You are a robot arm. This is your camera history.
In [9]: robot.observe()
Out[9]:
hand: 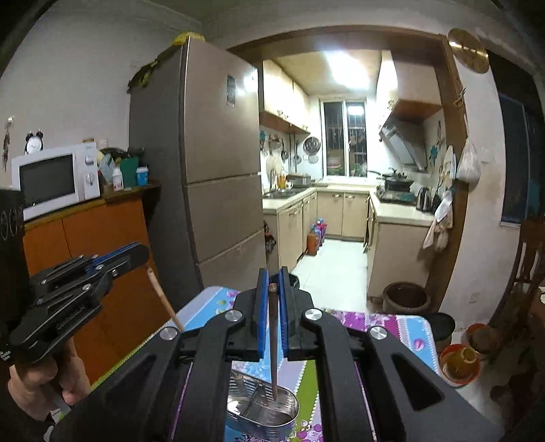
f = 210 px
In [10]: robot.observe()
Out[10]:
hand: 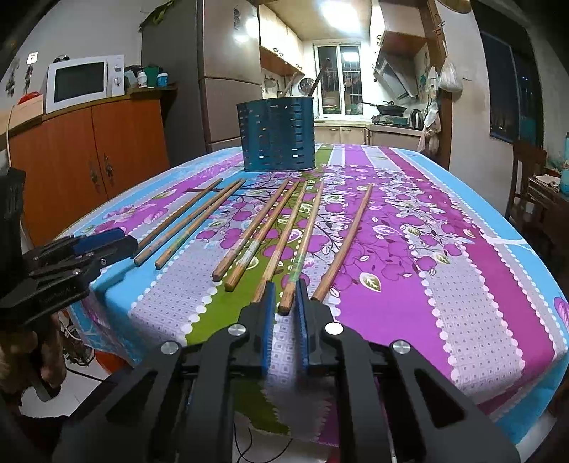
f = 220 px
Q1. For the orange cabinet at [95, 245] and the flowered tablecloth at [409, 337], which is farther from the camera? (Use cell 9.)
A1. the orange cabinet

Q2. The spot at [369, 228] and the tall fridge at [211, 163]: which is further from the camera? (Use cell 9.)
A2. the spot at [369, 228]

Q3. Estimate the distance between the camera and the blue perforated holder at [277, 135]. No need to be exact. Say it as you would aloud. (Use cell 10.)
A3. fourteen inches

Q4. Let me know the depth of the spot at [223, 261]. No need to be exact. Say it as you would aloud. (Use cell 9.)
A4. forty inches

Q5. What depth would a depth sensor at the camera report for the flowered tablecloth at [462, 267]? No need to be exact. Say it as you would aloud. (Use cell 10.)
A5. five inches

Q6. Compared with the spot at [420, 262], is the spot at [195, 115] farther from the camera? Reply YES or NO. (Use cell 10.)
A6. YES

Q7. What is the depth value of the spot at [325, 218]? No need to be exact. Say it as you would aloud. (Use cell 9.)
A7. one hundred nineteen inches

